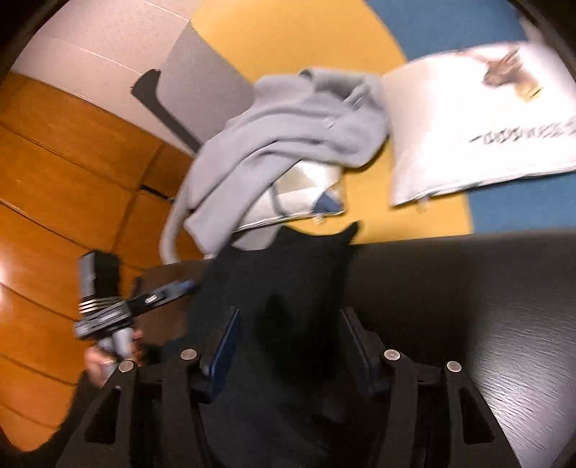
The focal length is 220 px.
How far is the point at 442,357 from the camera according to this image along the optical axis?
82 millimetres

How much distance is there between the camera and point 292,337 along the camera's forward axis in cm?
14.5

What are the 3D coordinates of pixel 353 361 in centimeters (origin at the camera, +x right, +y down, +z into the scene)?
(2.7, 4.4, 8.0)

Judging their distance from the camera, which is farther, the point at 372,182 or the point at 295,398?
the point at 372,182

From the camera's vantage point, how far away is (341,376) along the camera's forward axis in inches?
4.38

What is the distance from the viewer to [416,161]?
0.21 meters

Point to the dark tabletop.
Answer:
(486, 324)

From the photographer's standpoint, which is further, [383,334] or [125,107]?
[125,107]

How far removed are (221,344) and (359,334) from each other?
5.6cm

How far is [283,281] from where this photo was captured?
6.90 inches

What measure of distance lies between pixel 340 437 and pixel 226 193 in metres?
0.45

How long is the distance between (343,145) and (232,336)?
34.1cm

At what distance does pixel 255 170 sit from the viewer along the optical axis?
15.30 inches

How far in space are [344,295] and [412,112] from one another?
268 millimetres

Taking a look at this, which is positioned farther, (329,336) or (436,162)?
(436,162)

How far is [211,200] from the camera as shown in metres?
0.48

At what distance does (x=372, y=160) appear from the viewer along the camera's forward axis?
344 mm

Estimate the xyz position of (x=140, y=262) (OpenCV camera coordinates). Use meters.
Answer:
(-0.788, 0.057, 1.022)
